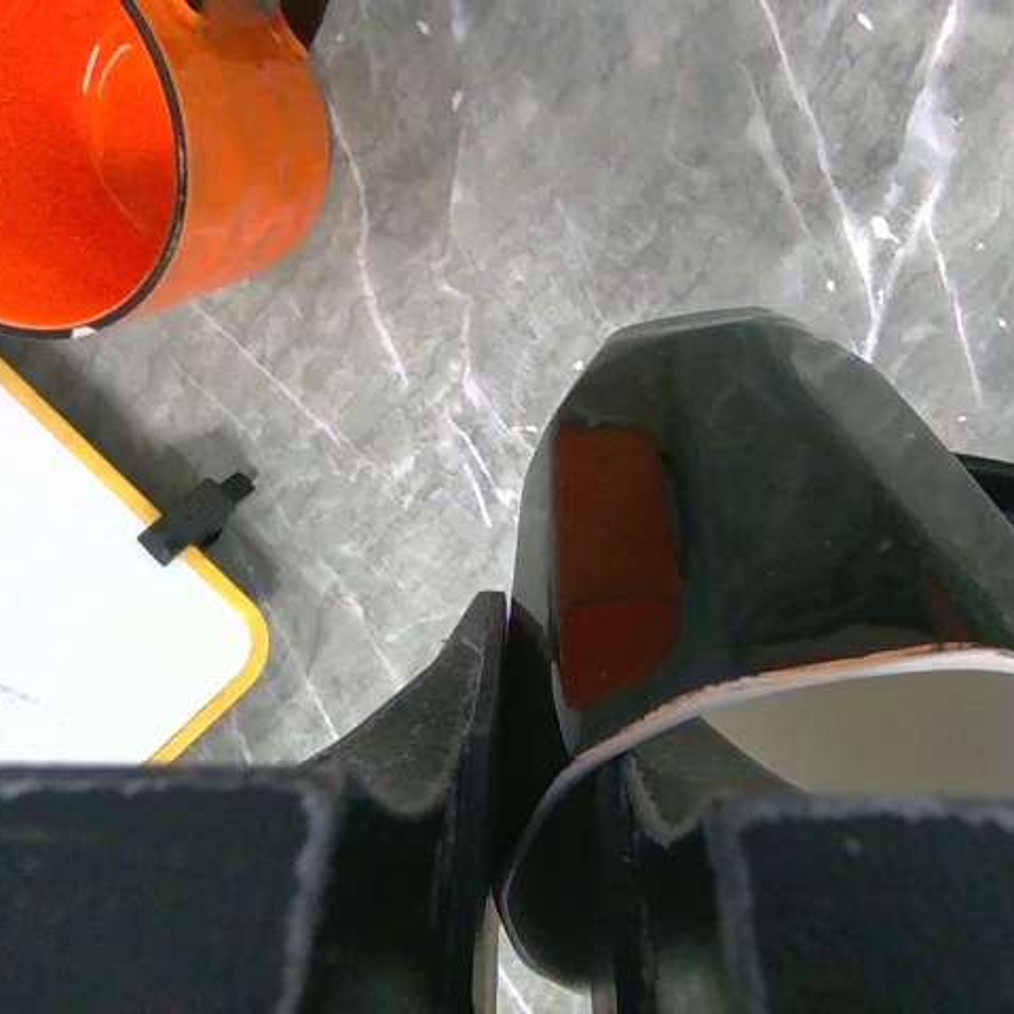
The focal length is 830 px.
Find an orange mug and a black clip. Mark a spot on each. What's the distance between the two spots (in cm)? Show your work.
Orange mug: at (102, 159), depth ≈ 25.0 cm
Black clip: at (191, 522), depth ≈ 27.2 cm
Difference across the image ≈ 11.3 cm
Depth difference = 27.2 − 25.0 = 2.2 cm
Straight-line distance = √(difference across the image² + depth difference²) = √(11.3² + 2.2²) = 11.5 cm
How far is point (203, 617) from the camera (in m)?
0.287
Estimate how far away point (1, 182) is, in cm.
21.8
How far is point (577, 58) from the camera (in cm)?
22.7
